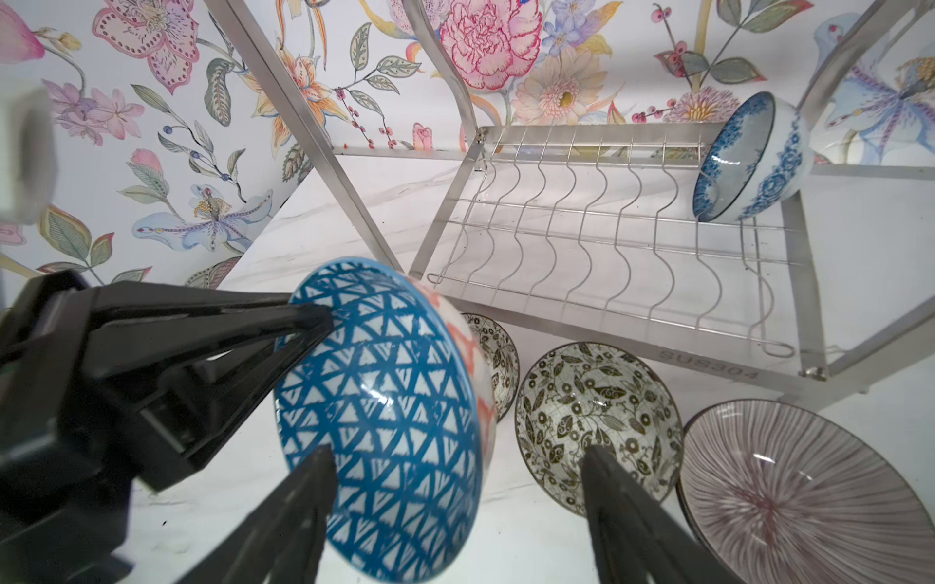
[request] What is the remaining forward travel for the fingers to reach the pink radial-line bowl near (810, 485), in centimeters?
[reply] 7.4
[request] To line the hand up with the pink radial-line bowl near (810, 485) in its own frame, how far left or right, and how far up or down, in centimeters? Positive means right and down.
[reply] (24.4, 13.3)
